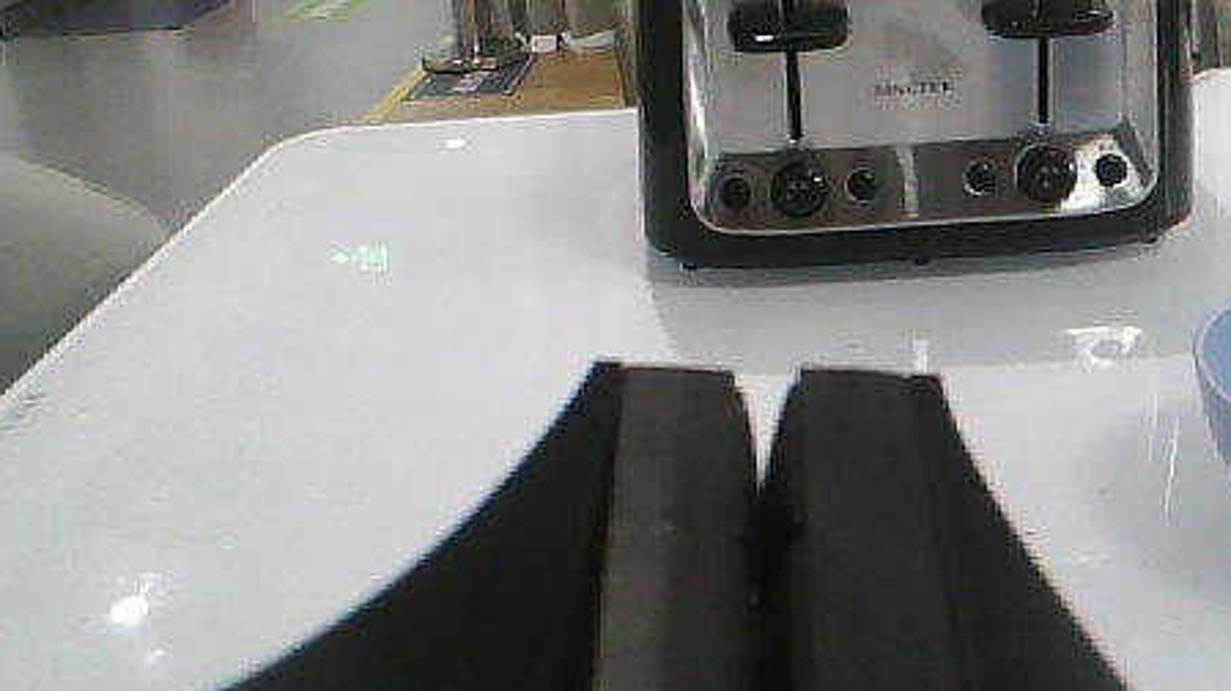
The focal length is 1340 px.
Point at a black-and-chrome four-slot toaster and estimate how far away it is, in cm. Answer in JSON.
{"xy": [914, 53], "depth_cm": 61.2}
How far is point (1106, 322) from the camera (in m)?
0.584
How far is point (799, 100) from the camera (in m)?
0.619
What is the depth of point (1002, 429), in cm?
50.5
